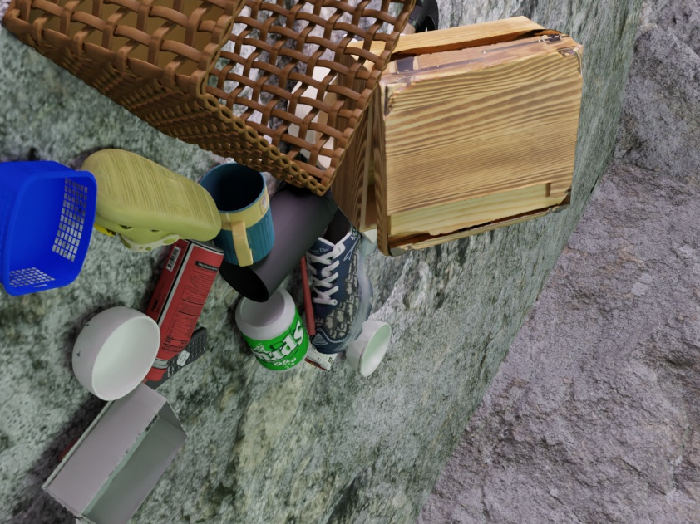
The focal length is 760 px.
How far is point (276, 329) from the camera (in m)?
1.092
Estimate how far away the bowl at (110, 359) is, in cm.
85.7
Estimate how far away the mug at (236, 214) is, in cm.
93.8
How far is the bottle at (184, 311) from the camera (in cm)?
92.4
